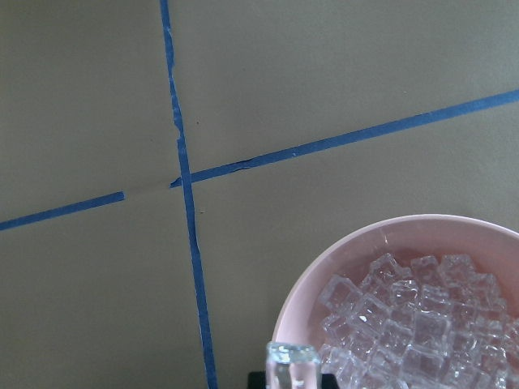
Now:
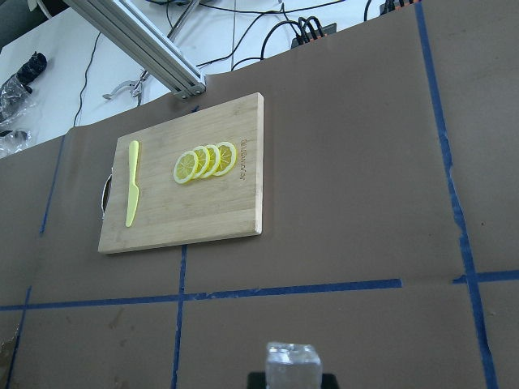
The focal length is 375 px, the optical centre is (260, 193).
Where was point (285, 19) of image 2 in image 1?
out of view
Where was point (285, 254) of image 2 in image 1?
[9, 183]
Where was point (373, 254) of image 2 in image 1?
[98, 168]
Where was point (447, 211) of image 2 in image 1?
[167, 114]
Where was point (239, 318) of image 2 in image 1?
out of view
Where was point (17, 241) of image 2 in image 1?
out of view
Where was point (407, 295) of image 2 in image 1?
[129, 207]
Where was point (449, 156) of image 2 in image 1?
[172, 55]
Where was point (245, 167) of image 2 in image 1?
out of view
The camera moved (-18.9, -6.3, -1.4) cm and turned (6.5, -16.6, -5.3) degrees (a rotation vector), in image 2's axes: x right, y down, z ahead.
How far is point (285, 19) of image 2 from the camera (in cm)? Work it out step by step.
Same point in image 1: out of view, so can't triangulate
Depth by eye ≈ 81.0 cm
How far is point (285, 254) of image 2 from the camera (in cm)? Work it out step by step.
Same point in image 1: (9, 183)
Lens distortion: small
Without the rotation = (9, 183) rotated by (-6.5, 16.6, 5.3) degrees = (144, 209)
Disparity in x = 144 - 285 = -141 px
Pixels from centre = 144 - 260 = -116 px
Depth = (focal length · move right - pixels from centre · move ahead) / disparity = (375 · (-18.9) - (-116) · (-1.4)) / (-141) = (-7087.5 - 162.4) / (-141) = -7249.9 / (-141) = 51.4 cm
